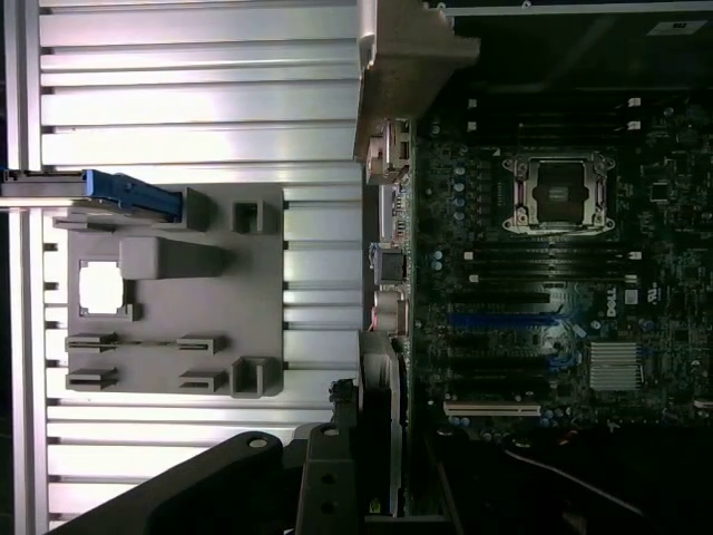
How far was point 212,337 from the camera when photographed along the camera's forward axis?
432 mm

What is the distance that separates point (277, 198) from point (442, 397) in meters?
0.246

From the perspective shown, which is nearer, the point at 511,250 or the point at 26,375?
the point at 511,250

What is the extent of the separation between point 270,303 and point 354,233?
108 millimetres

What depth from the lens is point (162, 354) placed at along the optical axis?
1.417 ft

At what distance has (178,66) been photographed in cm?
43.6

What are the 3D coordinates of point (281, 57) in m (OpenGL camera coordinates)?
(-0.073, 0.212, -0.429)

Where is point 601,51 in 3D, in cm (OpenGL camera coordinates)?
(18.1, 16.3, -32.0)

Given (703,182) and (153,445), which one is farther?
(153,445)

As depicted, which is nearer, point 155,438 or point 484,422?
point 484,422

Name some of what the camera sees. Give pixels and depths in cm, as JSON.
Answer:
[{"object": "gpu", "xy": [384, 390], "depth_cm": 12.9}, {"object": "motherboard", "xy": [557, 280], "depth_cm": 40.1}]

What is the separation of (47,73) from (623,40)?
524 millimetres

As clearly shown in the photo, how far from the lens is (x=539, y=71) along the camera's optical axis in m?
0.355

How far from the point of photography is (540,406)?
0.398m

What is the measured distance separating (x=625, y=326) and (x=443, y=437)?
37.0cm

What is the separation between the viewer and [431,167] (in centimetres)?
40.6

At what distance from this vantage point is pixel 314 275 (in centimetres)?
43.2

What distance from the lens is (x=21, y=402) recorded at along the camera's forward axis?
449 millimetres
